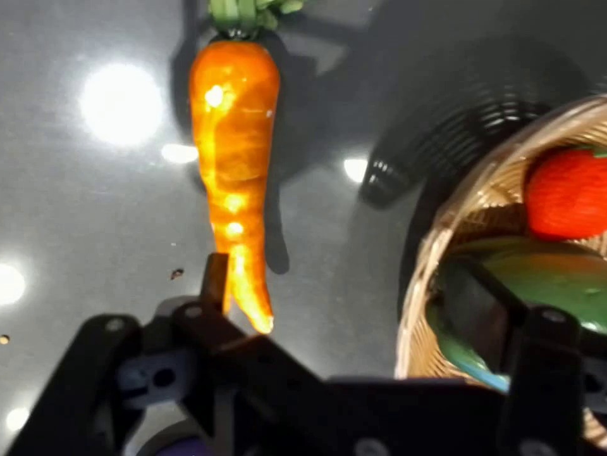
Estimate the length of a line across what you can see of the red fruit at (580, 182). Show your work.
True size ≈ 4.4 cm
Endpoints: (580, 147), (580, 239)
Apparent size = 239 - 147 = 92 px
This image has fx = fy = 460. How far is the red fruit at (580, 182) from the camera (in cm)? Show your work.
Depth = focal length · true size / apparent size = 460 · 4.4 / 92 = 22.0 cm
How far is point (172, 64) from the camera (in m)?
0.232
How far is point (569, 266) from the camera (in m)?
0.206
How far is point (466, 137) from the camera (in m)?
0.256
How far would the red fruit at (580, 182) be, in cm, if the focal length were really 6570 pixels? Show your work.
Depth = focal length · true size / apparent size = 6570 · 4.4 / 92 = 314.2 cm
